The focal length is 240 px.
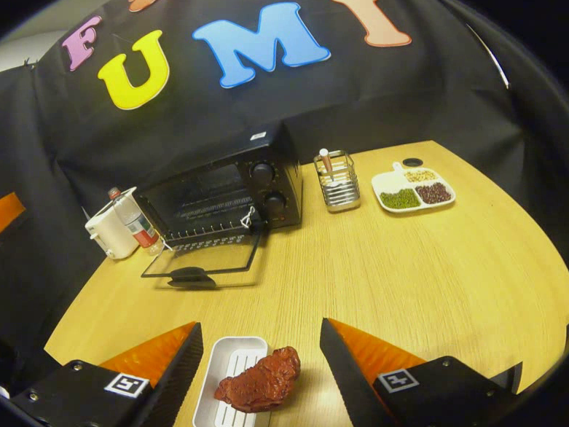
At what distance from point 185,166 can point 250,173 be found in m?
0.14

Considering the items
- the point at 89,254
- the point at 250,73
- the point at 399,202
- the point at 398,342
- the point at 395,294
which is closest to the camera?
the point at 398,342

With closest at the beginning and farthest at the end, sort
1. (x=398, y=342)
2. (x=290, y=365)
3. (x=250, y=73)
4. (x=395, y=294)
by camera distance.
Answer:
(x=290, y=365), (x=398, y=342), (x=395, y=294), (x=250, y=73)

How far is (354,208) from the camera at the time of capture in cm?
44.7

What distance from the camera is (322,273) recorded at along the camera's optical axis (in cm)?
32.4

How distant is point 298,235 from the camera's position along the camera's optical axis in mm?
425

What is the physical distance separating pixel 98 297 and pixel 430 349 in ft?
2.28

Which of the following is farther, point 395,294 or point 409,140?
point 409,140

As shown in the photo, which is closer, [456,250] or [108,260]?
[456,250]

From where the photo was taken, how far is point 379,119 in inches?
24.11

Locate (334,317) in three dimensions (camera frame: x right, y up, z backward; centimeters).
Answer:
(6.2, -13.8, -25.2)

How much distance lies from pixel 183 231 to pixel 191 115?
0.46 meters

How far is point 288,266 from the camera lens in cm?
36.0

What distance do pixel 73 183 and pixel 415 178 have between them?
4.031 ft

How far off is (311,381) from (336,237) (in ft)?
0.85

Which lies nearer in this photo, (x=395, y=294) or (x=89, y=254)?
(x=395, y=294)

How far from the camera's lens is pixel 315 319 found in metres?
0.26

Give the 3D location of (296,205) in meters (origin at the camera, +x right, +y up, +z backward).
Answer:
(0.023, 0.016, -0.431)

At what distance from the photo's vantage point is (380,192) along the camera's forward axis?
439 mm

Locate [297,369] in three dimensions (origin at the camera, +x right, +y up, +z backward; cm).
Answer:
(1.5, -14.1, -15.1)

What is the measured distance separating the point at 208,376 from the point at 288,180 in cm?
34.9

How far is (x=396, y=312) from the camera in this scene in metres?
0.23

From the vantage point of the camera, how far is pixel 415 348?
0.18 metres
